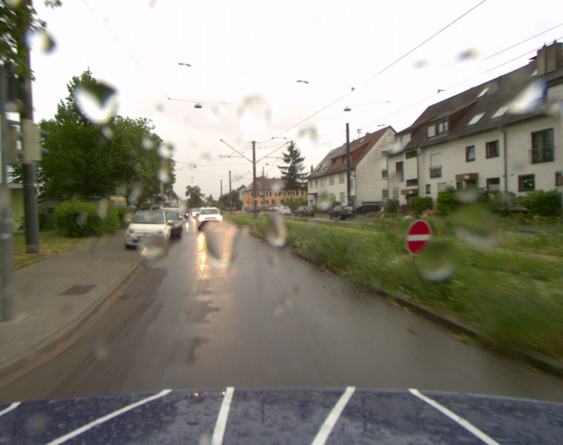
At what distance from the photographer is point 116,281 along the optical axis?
7.97 m

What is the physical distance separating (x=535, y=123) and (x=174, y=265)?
26072 millimetres

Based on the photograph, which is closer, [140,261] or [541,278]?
[541,278]

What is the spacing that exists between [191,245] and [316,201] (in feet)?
173

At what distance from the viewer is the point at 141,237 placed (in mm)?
12858

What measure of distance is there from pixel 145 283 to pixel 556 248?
1172cm

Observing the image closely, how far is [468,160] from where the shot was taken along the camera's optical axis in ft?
103

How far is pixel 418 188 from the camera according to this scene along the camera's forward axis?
3703 cm

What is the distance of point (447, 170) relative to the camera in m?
33.8

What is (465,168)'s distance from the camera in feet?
104

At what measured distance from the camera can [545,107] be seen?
25453mm

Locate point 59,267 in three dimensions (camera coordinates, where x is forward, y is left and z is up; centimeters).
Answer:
(943, 637, -131)

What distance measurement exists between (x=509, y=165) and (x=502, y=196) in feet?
8.11

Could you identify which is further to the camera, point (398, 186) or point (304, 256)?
point (398, 186)

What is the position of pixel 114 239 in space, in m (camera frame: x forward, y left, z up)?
(17.10, 8.54, -0.90)

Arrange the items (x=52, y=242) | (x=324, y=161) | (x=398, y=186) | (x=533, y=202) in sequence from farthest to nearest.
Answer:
(x=324, y=161), (x=398, y=186), (x=533, y=202), (x=52, y=242)

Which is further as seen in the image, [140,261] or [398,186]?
[398,186]

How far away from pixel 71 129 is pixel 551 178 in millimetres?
31223

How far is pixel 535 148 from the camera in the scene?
26.0m

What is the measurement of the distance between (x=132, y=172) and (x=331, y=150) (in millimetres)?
51564

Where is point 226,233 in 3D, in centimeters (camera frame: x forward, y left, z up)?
(2055, 337, -65)

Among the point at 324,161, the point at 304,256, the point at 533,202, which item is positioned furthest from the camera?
the point at 324,161

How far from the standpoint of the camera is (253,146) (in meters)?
31.0
